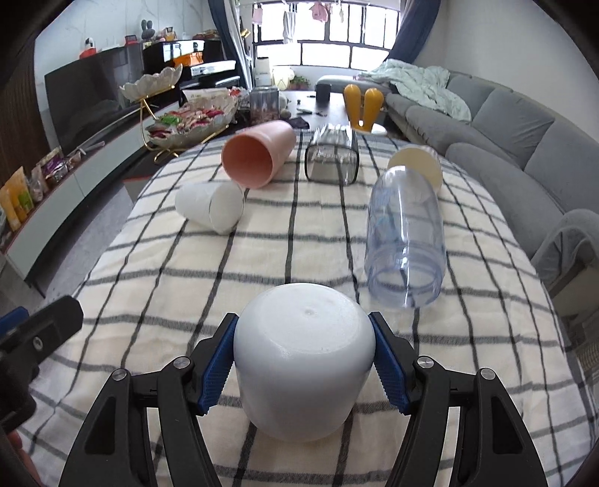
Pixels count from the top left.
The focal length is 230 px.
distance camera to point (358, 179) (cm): 30.0
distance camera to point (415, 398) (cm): 5.8
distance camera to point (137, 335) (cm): 14.8
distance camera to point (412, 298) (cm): 16.0
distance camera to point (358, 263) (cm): 20.4
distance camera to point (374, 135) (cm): 112.9
